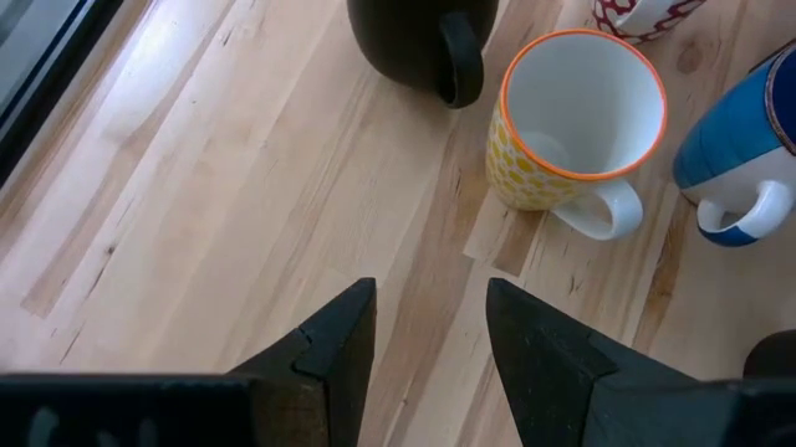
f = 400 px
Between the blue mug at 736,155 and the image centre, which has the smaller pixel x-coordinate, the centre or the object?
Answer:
The centre.
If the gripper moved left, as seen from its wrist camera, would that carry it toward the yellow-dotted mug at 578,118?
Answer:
No.
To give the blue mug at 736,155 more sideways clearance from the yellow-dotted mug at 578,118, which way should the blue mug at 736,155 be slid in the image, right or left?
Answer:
Right.
